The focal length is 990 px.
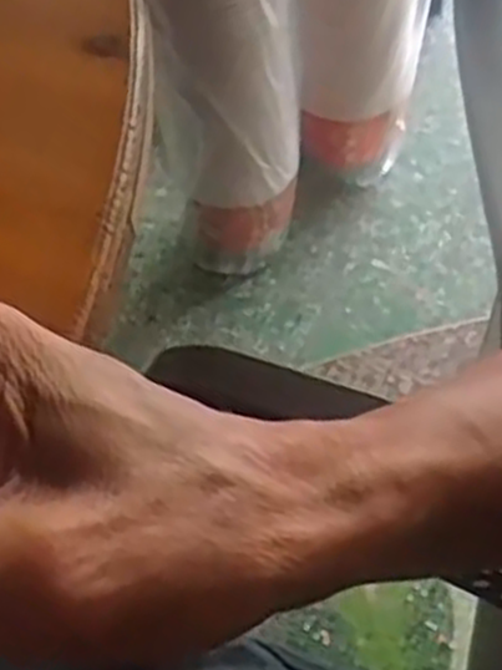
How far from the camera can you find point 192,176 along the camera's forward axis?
119.5cm

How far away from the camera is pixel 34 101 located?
448mm

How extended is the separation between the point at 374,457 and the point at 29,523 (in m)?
0.088

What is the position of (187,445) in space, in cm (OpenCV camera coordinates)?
(-1.3, 2.2, 20.4)

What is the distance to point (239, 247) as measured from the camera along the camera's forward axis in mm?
1328

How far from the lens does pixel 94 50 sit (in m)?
0.465

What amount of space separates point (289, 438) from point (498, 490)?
0.224 ft

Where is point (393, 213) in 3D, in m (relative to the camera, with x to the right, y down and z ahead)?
(0.201, -0.172, 1.400)

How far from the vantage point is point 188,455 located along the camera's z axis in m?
0.202

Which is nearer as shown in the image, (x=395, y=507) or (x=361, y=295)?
(x=395, y=507)

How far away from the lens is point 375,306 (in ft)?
4.271

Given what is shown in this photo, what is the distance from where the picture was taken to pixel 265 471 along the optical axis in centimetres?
21.4

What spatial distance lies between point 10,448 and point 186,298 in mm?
1149

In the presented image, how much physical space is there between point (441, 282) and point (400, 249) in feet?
0.261

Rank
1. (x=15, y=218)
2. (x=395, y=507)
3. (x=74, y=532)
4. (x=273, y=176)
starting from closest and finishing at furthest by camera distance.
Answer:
(x=74, y=532) → (x=395, y=507) → (x=15, y=218) → (x=273, y=176)

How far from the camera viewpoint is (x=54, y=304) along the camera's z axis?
1.224 feet

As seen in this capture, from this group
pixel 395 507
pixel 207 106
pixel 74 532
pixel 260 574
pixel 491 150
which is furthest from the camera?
pixel 207 106

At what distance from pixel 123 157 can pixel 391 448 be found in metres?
0.233

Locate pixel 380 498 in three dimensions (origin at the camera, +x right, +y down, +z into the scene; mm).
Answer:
(29, 37, 226)

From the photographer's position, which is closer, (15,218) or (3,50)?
(15,218)

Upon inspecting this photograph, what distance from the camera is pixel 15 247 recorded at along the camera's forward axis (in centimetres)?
39.1

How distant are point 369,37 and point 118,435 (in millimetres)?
1079

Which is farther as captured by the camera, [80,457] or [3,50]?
[3,50]
